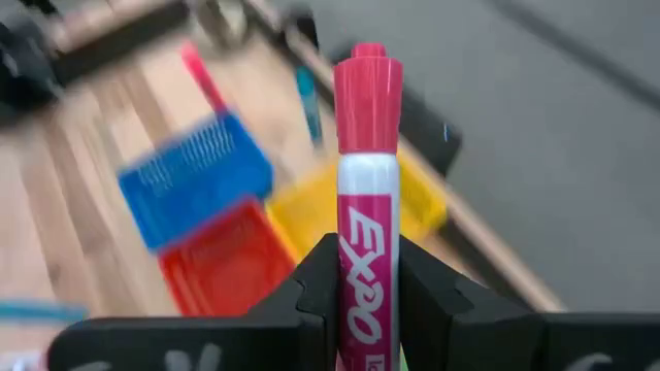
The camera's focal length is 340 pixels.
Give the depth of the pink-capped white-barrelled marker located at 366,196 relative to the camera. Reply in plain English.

Roughly 8 cm from the viewpoint.

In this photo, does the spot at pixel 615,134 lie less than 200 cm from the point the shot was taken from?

yes

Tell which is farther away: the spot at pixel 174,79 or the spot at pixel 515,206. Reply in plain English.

The spot at pixel 515,206 is deeper.

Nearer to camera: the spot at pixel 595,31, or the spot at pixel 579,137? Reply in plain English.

The spot at pixel 579,137, I think.

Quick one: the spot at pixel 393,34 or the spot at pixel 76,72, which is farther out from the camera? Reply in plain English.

That's the spot at pixel 393,34.

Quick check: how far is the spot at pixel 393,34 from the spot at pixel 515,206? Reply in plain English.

Roughly 103 cm in a straight line.

